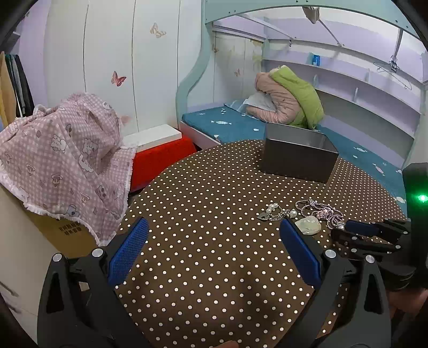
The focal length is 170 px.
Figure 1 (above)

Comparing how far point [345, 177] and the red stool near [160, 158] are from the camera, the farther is the red stool near [160, 158].
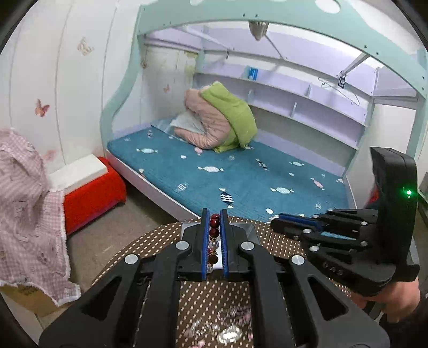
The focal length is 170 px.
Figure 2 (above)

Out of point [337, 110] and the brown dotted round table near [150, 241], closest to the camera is the brown dotted round table near [150, 241].
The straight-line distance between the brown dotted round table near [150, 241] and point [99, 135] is forty-eight inches.
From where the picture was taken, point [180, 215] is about thirty-four inches away.
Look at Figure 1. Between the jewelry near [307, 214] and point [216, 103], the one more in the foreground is the jewelry near [307, 214].
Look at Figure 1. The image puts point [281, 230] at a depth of four inches.
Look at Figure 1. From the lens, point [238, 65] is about fifty-nine inches away.
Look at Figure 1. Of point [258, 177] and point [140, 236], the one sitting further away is point [258, 177].
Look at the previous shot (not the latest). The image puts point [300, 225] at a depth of seven inches.
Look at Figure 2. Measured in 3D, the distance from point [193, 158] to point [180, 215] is eighteen inches.
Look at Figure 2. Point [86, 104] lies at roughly thirty-four inches from the camera.
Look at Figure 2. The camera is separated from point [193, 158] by forty-six inches.
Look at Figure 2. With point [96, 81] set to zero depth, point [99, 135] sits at nine inches.
